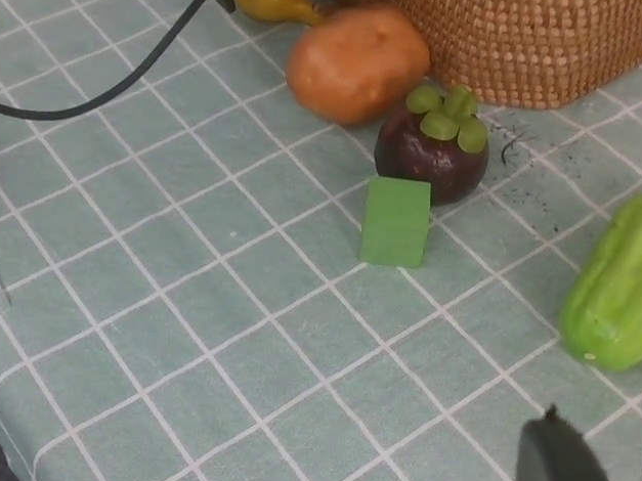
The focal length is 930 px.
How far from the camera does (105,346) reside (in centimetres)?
48.1

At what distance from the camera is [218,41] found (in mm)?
641

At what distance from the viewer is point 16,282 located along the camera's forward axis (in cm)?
50.3

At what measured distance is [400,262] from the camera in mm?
524

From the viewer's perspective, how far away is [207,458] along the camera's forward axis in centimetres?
44.5

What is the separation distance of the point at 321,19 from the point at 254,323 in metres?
0.243

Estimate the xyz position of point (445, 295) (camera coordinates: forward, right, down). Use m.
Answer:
(0.519, 0.069, 0.030)

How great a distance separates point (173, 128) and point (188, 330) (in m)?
0.153

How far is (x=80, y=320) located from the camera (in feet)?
1.608

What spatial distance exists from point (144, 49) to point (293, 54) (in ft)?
0.389

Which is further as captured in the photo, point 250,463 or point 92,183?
point 92,183

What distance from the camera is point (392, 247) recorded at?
0.513 meters

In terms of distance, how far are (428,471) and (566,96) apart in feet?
0.919

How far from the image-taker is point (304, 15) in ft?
2.104

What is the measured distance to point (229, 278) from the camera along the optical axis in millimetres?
514

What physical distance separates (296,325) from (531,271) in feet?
0.454

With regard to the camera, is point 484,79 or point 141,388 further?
point 484,79

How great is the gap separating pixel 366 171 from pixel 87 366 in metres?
0.209

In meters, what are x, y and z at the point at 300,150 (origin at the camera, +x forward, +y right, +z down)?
(0.580, -0.013, -0.056)

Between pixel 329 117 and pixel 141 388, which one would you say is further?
pixel 329 117

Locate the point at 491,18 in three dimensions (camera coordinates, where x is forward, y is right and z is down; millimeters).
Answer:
(560, 100, -130)
